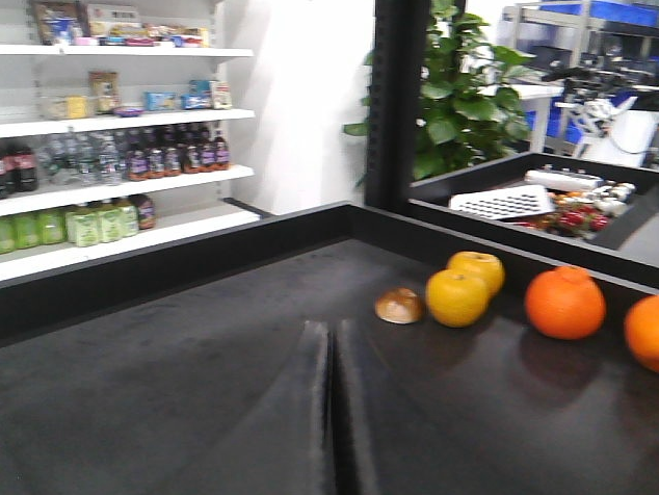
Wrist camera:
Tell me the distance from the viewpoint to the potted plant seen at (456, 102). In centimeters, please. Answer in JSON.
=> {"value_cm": 231.7}
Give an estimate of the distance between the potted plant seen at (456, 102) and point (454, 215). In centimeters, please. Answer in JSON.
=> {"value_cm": 148.3}
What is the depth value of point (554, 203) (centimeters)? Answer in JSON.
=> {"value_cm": 123.7}
